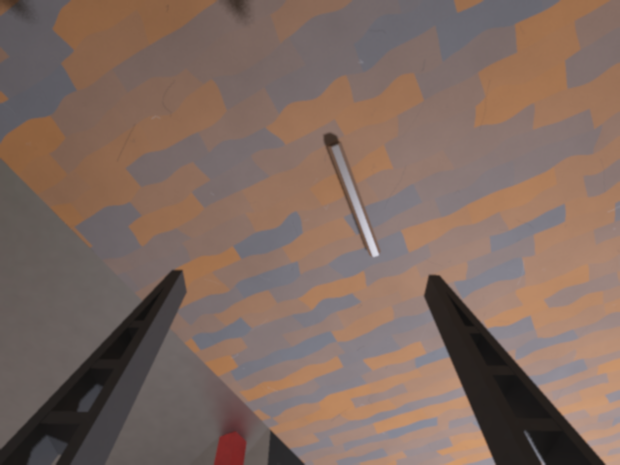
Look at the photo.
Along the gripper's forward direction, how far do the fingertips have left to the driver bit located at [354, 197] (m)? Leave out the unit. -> 0.090
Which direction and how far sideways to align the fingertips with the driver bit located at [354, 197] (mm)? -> right by 26
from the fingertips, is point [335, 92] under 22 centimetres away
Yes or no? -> Yes.
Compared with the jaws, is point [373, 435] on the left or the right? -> right
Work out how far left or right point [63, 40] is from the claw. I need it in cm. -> left by 11.3
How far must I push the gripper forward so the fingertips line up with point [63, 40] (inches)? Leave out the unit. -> 3.7
